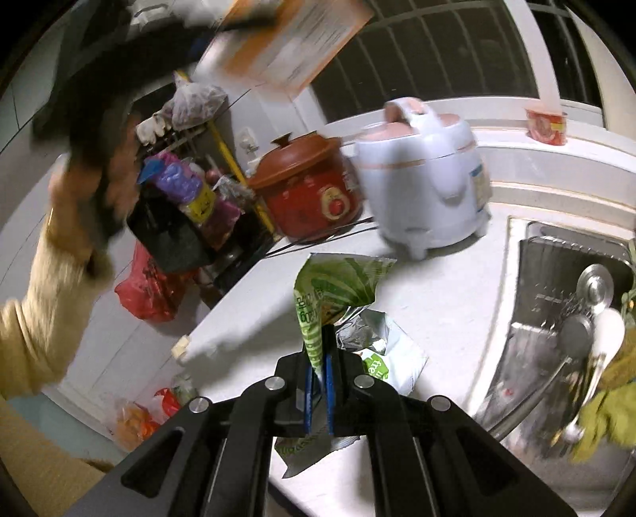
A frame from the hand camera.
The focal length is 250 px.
### camera distance: the green snack wrapper at pixel (334, 294) less than the spot at (408, 322)?
Yes.

### How far off is the white rice cooker at pixel (425, 175) from the spot at (187, 331), in millimetres?
Approximately 1560 mm.

### Please compute the straight-line distance between the clay pot at pixel (310, 186) and the green snack wrapper at pixel (334, 294). (Unit: millimetres)
It comes to 383 mm.

### How far is the white rice cooker at pixel (425, 175) from where the picture was taken, in millimetres?
266 mm from the camera.

### Given the clay pot at pixel (310, 186) and the spot at (260, 255), return the one farther from the camera.
The spot at (260, 255), I'd say.

